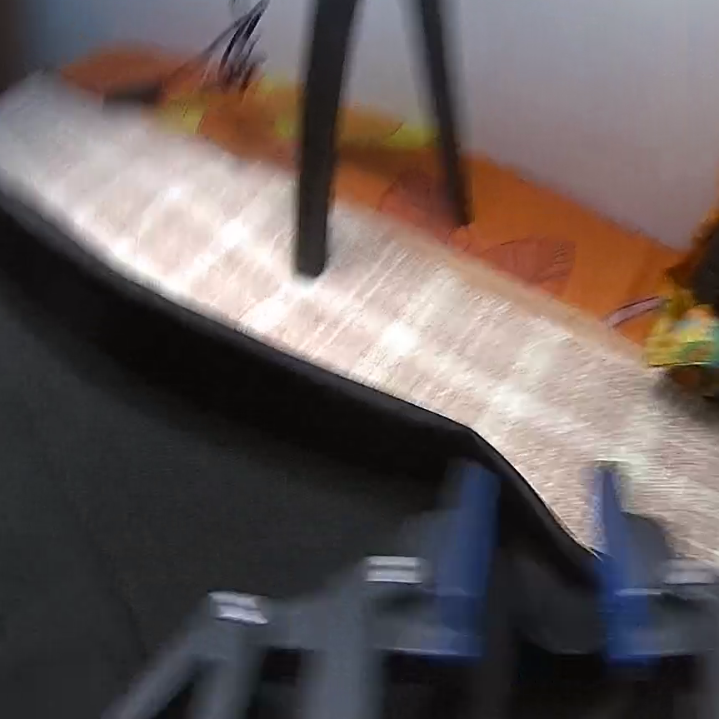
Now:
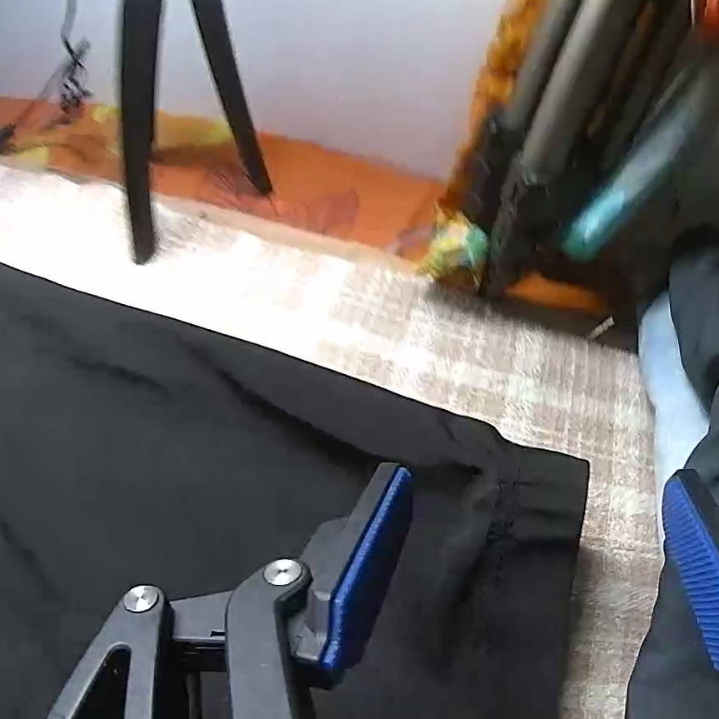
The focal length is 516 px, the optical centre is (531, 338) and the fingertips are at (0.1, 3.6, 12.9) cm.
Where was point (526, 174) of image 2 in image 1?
out of view
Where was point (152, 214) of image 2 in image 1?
[329, 222]
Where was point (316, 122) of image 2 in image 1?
[525, 145]
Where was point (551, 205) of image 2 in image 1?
out of view
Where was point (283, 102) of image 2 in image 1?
[493, 113]
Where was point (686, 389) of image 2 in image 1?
out of view
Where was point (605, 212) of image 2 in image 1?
out of view
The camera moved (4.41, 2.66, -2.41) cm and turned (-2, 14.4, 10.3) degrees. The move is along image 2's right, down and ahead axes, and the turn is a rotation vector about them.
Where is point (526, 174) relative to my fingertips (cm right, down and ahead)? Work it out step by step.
Match in image 1: out of view, so can't triangulate
Estimated depth ≈ 18.5 cm
Right of the camera ≈ -0.2 cm
Down from the camera ≈ -6.1 cm
From the fingertips = (right, down, depth) - fingertips = (-0.2, -6.1, 18.5) - (0.1, 3.6, 12.9) = (-0.3, -9.7, 5.6) cm
Is that point where the fingertips would close? no
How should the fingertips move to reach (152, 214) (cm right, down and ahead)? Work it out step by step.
Match in image 1: (329, 222)
Lens distortion: too large to triangulate
Estimated depth ≈ 18.6 cm
Right of the camera ≈ -17.5 cm
Down from the camera ≈ -5.8 cm
From the fingertips = (right, down, depth) - fingertips = (-17.5, -5.8, 18.6) - (0.1, 3.6, 12.9) = (-17.6, -9.4, 5.7) cm
Is that point where the fingertips would close? no
